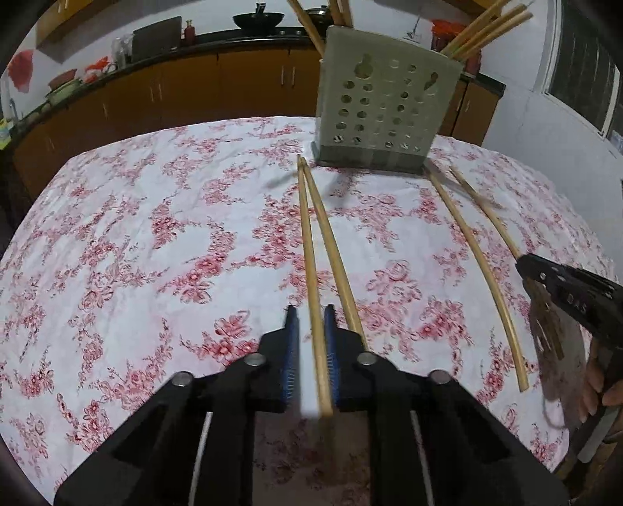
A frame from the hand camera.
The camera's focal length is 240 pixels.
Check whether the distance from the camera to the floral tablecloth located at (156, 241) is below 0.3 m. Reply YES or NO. YES
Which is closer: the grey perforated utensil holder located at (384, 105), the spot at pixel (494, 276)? The spot at pixel (494, 276) is closest.
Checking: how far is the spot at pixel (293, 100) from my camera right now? It's about 1.132 m away.
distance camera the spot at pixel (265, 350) It's about 0.083 m away.
